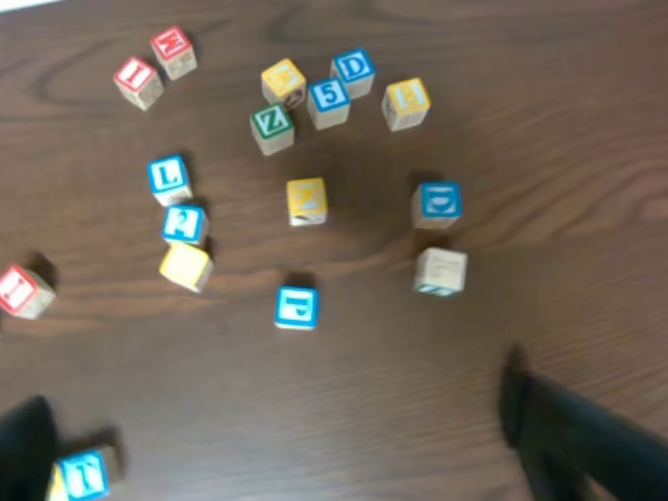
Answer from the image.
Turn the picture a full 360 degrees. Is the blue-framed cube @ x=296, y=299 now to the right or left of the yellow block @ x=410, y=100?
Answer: left
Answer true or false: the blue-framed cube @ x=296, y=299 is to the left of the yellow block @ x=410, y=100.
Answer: true
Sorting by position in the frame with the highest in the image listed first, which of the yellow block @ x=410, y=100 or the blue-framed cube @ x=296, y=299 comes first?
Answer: the yellow block
